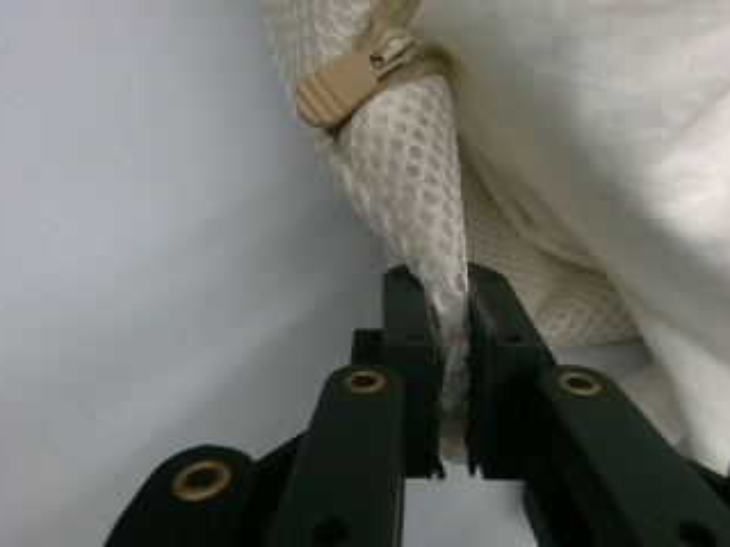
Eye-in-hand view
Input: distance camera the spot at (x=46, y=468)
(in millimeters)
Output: Roughly 128 millimeters.
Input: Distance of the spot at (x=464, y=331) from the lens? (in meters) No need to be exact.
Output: Roughly 0.09 meters.
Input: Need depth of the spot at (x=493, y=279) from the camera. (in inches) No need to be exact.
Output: Roughly 4 inches.
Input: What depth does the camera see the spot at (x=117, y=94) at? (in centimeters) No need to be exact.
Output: Roughly 18 centimeters.
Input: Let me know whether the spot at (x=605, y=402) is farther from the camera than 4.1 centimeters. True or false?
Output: True.
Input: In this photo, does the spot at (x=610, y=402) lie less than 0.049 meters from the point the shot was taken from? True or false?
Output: False.
